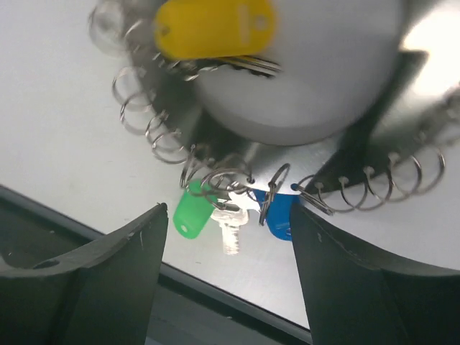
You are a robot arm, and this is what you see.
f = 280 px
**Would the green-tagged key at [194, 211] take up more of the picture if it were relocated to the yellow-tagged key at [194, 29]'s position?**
yes

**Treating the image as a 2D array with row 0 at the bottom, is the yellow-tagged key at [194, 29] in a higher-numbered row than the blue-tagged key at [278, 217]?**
yes

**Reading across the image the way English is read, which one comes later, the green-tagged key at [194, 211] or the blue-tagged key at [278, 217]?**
the blue-tagged key

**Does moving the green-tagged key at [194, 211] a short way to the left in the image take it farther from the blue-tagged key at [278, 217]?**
yes

